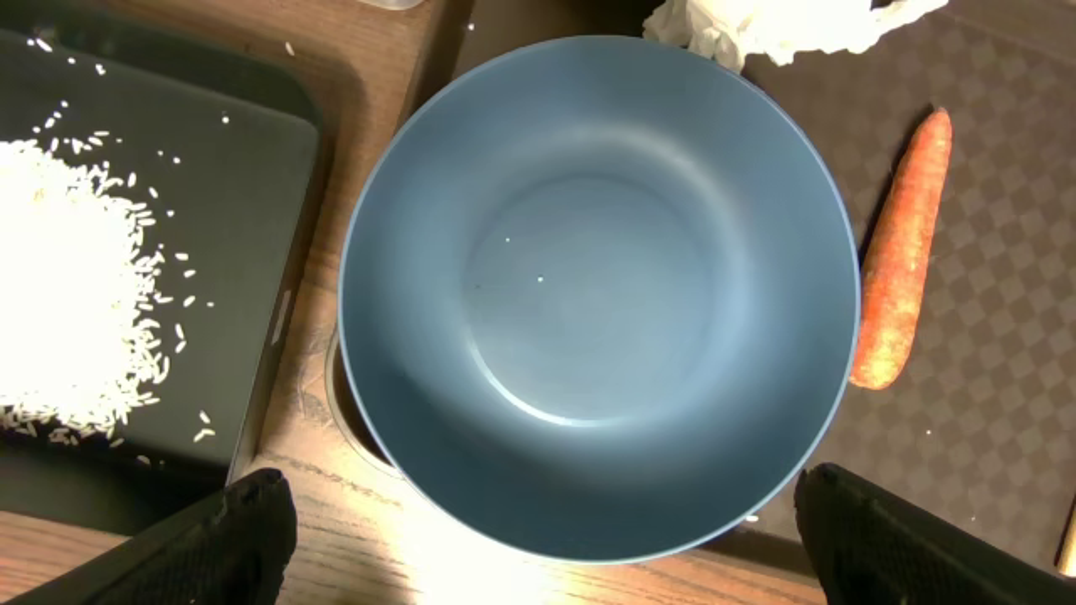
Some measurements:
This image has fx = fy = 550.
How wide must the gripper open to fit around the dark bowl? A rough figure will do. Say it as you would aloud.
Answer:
Twenty centimetres.
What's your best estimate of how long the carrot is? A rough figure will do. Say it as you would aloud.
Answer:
Thirteen centimetres.
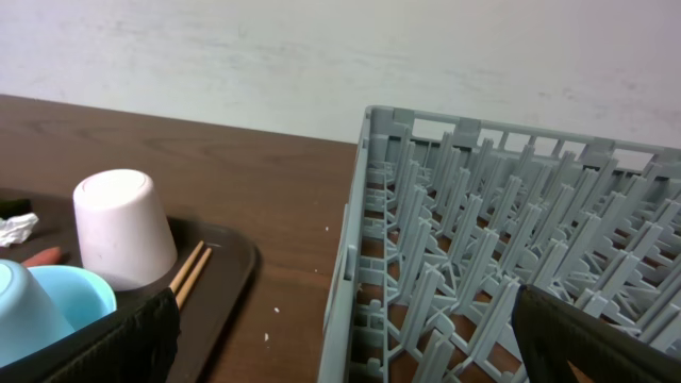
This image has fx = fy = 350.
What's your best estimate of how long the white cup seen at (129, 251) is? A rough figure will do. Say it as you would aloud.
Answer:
Ten centimetres.
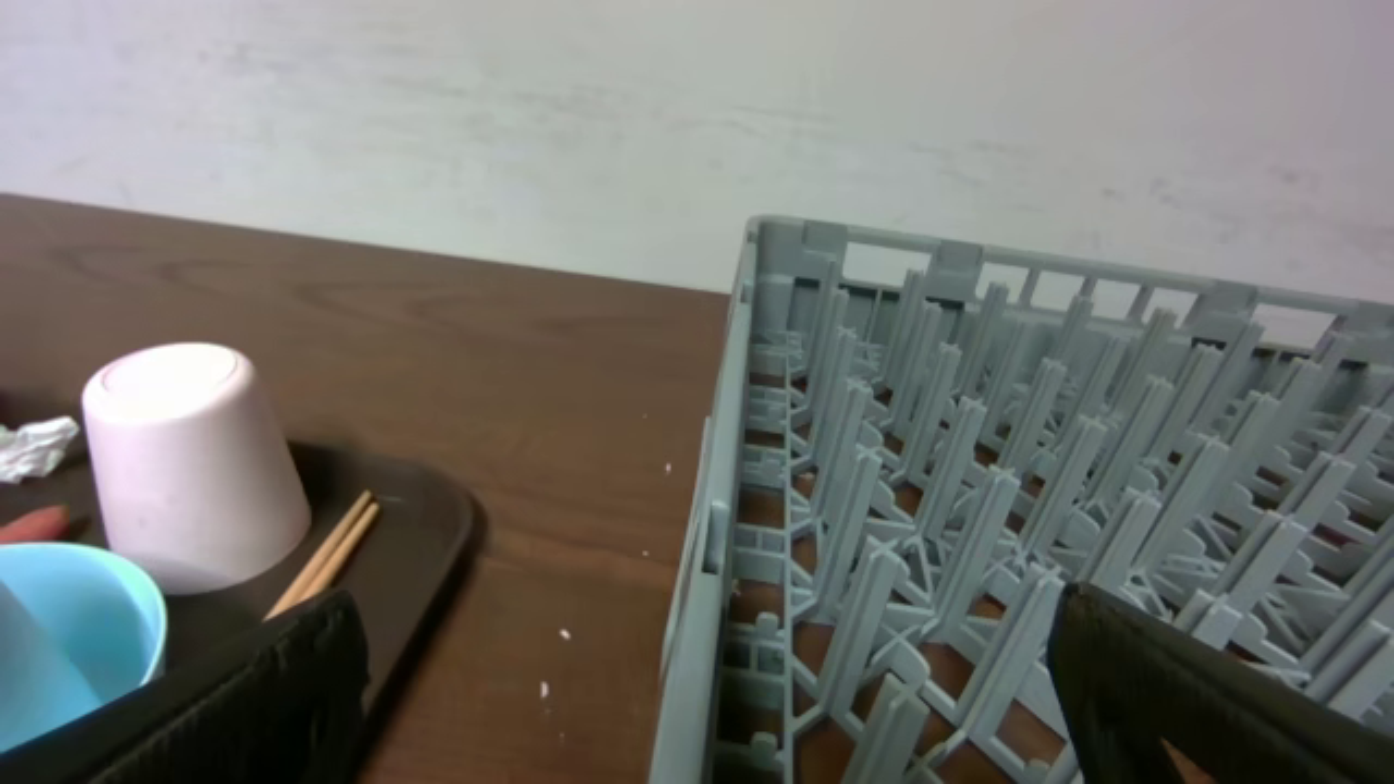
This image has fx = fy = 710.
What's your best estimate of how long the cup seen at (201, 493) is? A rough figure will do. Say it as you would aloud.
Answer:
Ten centimetres.
